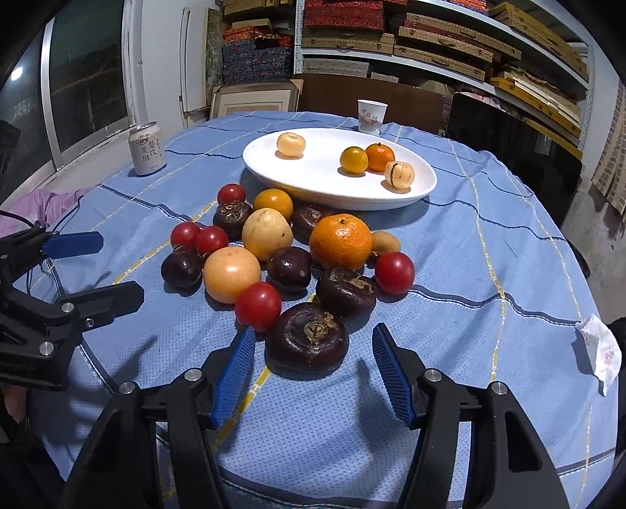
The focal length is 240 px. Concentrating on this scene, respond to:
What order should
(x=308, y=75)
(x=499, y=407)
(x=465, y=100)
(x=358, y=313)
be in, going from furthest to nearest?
1. (x=308, y=75)
2. (x=465, y=100)
3. (x=358, y=313)
4. (x=499, y=407)

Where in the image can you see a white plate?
(313, 188)

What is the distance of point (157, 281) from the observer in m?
0.170

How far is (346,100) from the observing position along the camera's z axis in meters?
1.133

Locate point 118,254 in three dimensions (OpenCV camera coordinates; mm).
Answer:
(-203, -13, 188)

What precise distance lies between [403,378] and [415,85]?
1549 millimetres

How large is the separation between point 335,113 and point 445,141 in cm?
86.3

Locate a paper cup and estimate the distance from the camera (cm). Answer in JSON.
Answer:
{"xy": [372, 114], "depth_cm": 46.7}

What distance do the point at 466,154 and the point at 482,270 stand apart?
20.06 inches

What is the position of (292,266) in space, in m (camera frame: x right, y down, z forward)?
(-0.015, -0.001, 0.160)

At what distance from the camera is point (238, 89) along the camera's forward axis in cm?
121.6

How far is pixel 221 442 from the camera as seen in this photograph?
95 millimetres

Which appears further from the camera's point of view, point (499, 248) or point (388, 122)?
point (388, 122)

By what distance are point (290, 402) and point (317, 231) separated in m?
0.116

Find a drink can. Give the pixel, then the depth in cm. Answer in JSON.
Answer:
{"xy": [147, 148], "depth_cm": 30.0}

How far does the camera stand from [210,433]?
0.320ft

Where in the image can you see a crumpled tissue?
(601, 352)

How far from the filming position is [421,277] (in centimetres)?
18.5

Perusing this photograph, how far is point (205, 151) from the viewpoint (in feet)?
1.276

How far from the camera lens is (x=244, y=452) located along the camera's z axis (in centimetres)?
9.3

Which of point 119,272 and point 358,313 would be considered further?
point 119,272
